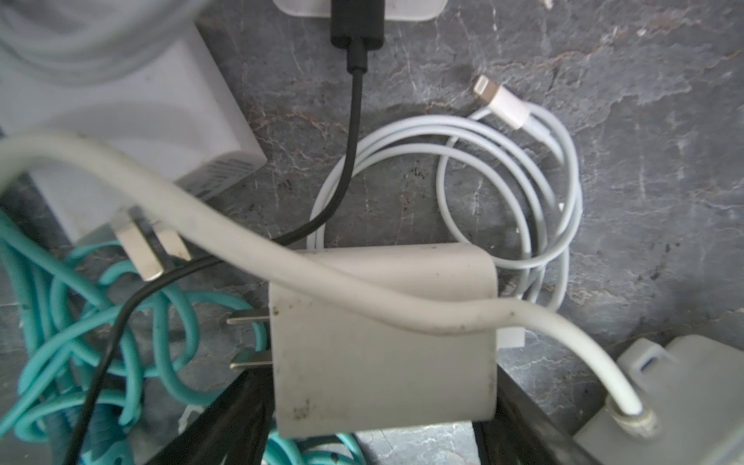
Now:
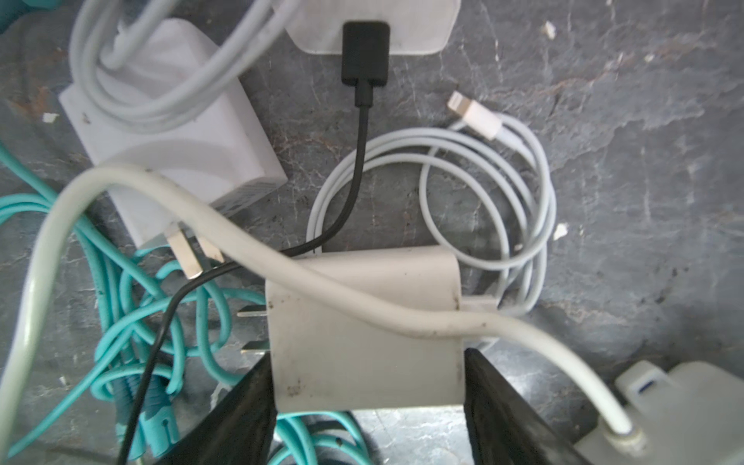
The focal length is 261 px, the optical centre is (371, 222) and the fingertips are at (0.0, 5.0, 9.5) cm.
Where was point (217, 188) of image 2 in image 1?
[180, 165]
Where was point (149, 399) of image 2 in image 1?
[96, 435]
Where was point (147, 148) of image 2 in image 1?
[82, 113]
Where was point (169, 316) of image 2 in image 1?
[118, 329]
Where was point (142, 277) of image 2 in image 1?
[81, 284]
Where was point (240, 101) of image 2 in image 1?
[205, 61]
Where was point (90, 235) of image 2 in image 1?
[7, 236]
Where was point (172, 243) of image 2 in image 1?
[122, 238]
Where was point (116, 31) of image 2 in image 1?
out of view
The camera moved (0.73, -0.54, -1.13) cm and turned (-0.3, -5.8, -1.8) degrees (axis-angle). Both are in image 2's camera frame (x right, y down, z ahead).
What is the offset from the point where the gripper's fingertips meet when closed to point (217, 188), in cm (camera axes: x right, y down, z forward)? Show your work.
In image 1: (180, 165)
Lens distortion: small
Corrected for the turn = (180, 165) rotated by (0.3, 5.8, 1.8) degrees = (219, 162)
Parallax in y = 162 - 188 = -26 px
Pixels from centre = 162 - 222 = -60 px
Depth = (focal length × move down - pixels from centre × move ahead) / parallax = (261 × (-0.54) - (-60) × (-1.13)) / (-26) = (-140.94 - 67.8) / (-26) = -208.74 / (-26) = 8.0 cm
Right of the camera = (x - centre x) × depth / focal length = (217 - 371) × 8.0 / 261 = -4.7 cm
Down from the camera = (y - centre y) × depth / focal length = (188 - 222) × 8.0 / 261 = -1.0 cm
From the fingertips = (right, down, depth) - fingertips = (-4.7, -1.0, 8.0) - (0.0, 5.0, 9.5) = (-4.7, -6.0, -1.5) cm
Between the fingers? no
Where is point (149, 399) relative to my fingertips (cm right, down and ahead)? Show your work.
In image 1: (96, 435)
Lens distortion: small
Corrected for the turn = (96, 435) rotated by (0.3, 5.8, 1.8) degrees = (142, 406)
Parallax in x = 142 - 149 = -7 px, too small to triangulate
Estimated depth ≈ 10.5 cm
Right of the camera ≈ -9.0 cm
Down from the camera ≈ 6.7 cm
From the fingertips = (right, down, depth) - fingertips = (-9.0, 6.7, 10.5) - (0.0, 5.0, 9.5) = (-9.0, 1.7, 1.0) cm
Between the fingers? no
